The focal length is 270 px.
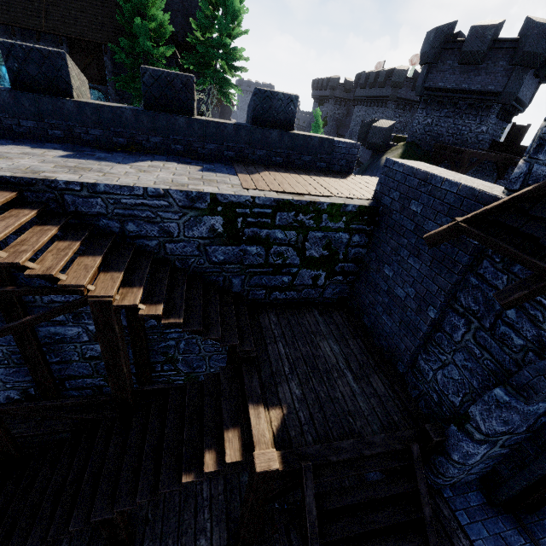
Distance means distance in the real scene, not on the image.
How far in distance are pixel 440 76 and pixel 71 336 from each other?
2480 centimetres

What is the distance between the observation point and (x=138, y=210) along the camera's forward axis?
5.29 metres

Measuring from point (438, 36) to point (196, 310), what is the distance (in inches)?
926

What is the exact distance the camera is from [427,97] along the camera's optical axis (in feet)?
63.4

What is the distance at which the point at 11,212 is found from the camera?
4324mm

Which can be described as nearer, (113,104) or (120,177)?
(120,177)

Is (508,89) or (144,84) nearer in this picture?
(144,84)

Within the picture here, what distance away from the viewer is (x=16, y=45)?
6.36 metres

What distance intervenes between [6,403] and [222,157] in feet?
29.2

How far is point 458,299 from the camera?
15.1 feet

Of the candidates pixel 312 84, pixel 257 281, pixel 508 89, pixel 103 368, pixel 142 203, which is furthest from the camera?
pixel 312 84

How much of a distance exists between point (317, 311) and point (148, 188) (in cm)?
492

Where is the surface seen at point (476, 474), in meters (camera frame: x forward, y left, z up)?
(4.82, -3.59, -3.56)

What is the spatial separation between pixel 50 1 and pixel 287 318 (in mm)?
30549

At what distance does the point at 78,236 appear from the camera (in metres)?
4.73

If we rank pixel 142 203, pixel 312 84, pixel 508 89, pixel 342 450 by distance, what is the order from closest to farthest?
pixel 342 450 < pixel 142 203 < pixel 508 89 < pixel 312 84

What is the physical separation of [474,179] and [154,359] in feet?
27.7

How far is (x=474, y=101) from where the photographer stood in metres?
17.6

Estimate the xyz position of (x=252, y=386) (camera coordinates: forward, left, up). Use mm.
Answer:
(5020, 369, -2094)

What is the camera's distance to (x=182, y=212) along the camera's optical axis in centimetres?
548

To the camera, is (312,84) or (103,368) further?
(312,84)

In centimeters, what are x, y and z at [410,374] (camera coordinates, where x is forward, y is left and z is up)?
(565, -285, -211)

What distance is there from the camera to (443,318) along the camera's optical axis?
4934 mm
